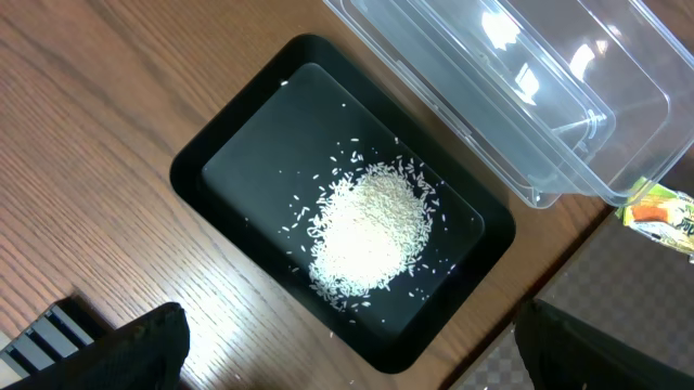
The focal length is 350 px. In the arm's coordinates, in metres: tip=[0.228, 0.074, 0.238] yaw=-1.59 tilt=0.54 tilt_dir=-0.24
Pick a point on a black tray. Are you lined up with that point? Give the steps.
Black tray: pixel (309, 106)
Where the gripper would land: (314, 246)
Offset right in the picture ≈ -0.008 m
Offset up in the picture ≈ 0.138 m
Picture right, in the arm's axes = (cos(yaw), sin(yaw)) = (cos(-1.59), sin(-1.59)) = (-0.019, -1.000)
Picture up, in the arm's axes = (-sin(yaw), cos(yaw)) = (1.000, -0.019)
Move = offset right × picture right + offset up × picture up = -0.008 × (-0.019, -1.000) + 0.138 × (1.000, -0.019) = (0.138, 0.005) m
Goal = tip + move = (0.228, 0.074) + (0.138, 0.005) = (0.366, 0.079) m
Length of the move = √(0.138² + 0.005²) = 0.138 m
Lined up (within 0.02 m)? 0.138 ≥ 0.02, so no
